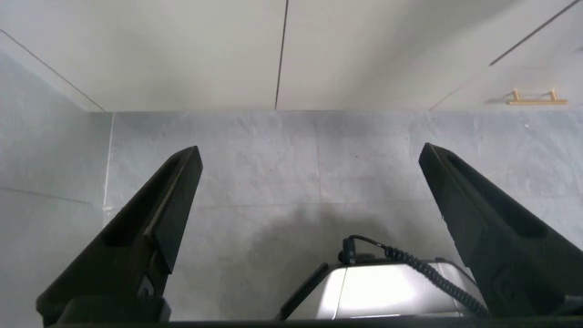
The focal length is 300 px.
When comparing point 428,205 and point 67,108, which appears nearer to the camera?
point 67,108

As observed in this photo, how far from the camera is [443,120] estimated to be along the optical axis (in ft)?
2.987

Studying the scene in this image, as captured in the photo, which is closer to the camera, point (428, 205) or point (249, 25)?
point (249, 25)

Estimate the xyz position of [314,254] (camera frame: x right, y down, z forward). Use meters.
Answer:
(0.062, 0.226, 0.761)

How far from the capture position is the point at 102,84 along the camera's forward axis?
564 millimetres

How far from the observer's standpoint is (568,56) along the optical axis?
23.09 inches

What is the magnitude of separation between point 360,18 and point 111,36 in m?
0.370

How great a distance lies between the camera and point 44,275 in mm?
546

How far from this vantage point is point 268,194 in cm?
78.6

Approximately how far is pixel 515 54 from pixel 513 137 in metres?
0.474

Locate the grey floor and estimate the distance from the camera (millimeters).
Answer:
[301, 190], 797 millimeters

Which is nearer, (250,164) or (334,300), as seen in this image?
(334,300)

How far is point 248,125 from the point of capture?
32.53 inches

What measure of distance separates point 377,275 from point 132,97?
599 mm

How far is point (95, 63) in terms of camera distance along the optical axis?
0.499 metres

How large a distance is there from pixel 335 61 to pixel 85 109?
55.9 centimetres

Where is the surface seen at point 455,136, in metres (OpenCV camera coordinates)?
(0.504, -0.092, 0.901)

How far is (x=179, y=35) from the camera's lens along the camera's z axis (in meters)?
0.446
